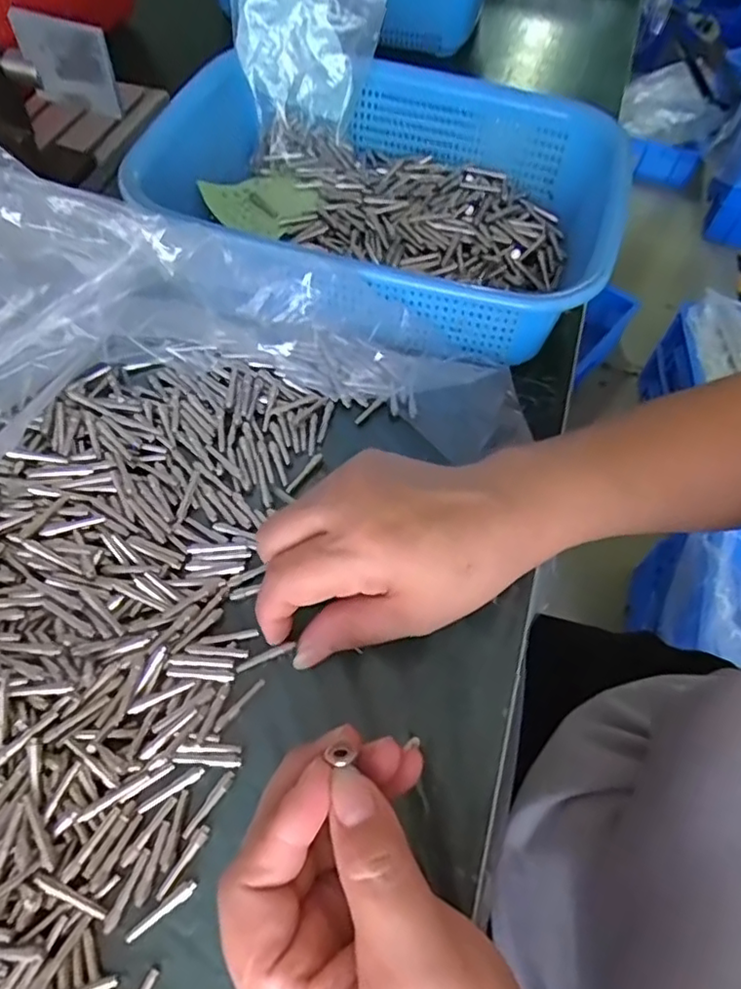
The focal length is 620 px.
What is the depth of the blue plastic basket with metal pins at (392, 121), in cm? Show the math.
Edge pixels: (191, 79), (614, 267)
Actual span ≈ 30.5 cm
Span in pixels = √((614 − 191)² + (267 − 79)²) = 463 px
Distance from the camera = focal length × actual span ÷ span in pixels = 620 × 30.5 ÷ 463 = 40.8 cm
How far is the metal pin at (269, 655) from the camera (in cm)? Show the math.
Edge pixels: (235, 669), (295, 643)
Actual span ≈ 3.0 cm
Span in pixels = √((295 − 235)² + (669 − 643)²) = 65 px
Distance from the camera = focal length × actual span ÷ span in pixels = 620 × 3.0 ÷ 65 = 28.6 cm
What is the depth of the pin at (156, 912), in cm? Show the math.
Edge pixels: (126, 943), (195, 882)
Actual span ≈ 3.5 cm
Span in pixels = √((195 − 126)² + (943 − 882)²) = 92 px
Distance from the camera = focal length × actual span ÷ span in pixels = 620 × 3.5 ÷ 92 = 23.6 cm
